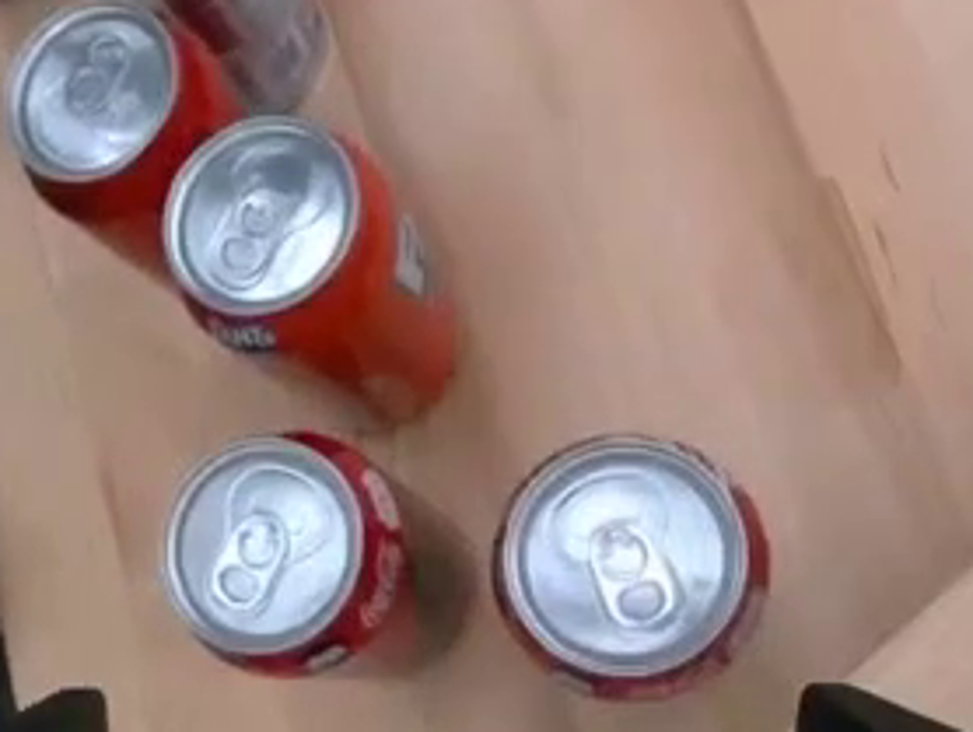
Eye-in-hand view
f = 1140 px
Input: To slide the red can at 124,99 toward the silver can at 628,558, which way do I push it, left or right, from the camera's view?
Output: right
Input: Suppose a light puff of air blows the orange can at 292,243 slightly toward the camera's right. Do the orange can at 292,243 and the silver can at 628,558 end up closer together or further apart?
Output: closer together
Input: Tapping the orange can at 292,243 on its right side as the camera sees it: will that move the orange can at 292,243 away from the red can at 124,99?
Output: no
